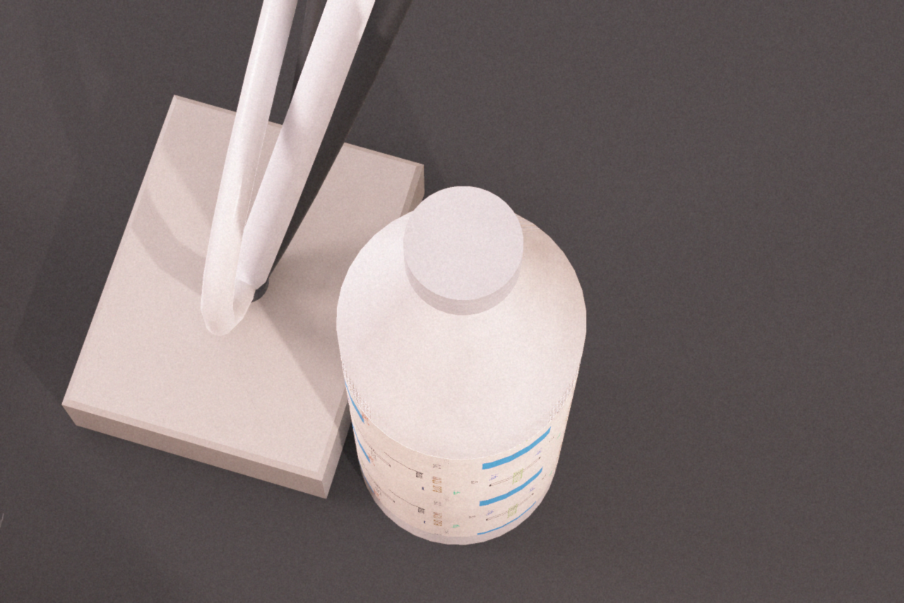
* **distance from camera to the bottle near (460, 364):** 0.556 m.
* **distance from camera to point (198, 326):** 0.714 m.
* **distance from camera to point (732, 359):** 0.746 m.
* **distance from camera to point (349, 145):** 0.735 m.
